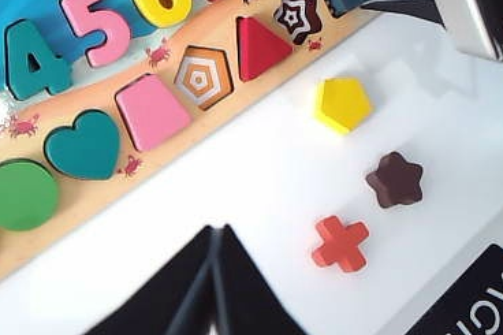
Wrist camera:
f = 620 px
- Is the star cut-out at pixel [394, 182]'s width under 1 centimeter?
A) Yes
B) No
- B) No
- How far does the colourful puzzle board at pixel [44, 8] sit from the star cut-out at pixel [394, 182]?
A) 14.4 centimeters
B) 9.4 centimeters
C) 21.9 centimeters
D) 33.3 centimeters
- C) 21.9 centimeters
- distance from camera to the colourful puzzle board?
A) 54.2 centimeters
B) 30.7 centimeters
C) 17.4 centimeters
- B) 30.7 centimeters
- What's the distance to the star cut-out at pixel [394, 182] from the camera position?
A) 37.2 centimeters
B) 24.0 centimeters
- A) 37.2 centimeters
